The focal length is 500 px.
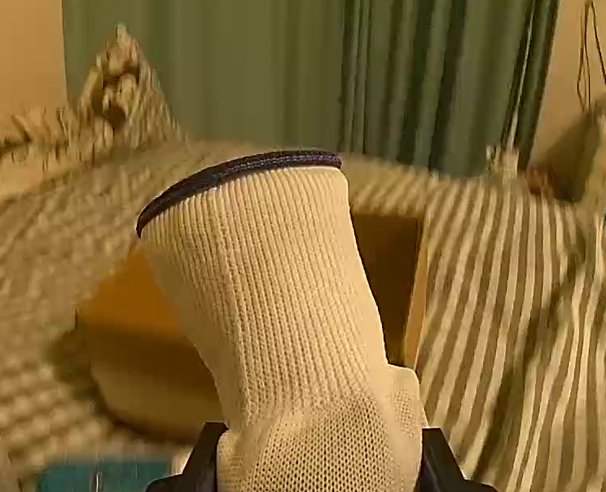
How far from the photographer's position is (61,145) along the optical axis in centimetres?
59.7

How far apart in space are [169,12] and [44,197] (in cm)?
79.5

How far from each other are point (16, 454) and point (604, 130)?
185.5 cm

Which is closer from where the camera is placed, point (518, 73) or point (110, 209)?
point (110, 209)

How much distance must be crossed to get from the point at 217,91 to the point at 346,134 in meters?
1.10

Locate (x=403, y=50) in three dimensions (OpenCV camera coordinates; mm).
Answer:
(449, -907, 2163)

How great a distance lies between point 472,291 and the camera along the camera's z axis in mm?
470

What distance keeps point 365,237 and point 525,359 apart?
0.590 feet

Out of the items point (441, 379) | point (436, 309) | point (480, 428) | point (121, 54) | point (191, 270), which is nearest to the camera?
point (191, 270)

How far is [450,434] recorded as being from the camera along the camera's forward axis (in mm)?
329

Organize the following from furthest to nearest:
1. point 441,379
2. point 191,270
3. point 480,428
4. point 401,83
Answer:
point 401,83, point 441,379, point 480,428, point 191,270

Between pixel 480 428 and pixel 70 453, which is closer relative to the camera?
pixel 70 453

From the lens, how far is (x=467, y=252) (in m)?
0.52

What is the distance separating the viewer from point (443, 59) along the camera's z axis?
2130mm

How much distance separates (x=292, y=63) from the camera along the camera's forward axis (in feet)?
5.94

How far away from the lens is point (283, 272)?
0.11 metres

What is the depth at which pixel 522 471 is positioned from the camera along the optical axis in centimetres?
27.8

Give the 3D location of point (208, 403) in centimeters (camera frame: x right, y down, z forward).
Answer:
(-6.0, 9.8, 30.1)

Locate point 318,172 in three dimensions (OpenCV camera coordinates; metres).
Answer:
(0.004, -0.019, 0.125)

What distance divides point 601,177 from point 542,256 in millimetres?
1376

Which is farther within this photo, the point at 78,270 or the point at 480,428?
the point at 78,270

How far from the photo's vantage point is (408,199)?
635 mm

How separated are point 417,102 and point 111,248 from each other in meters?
1.97
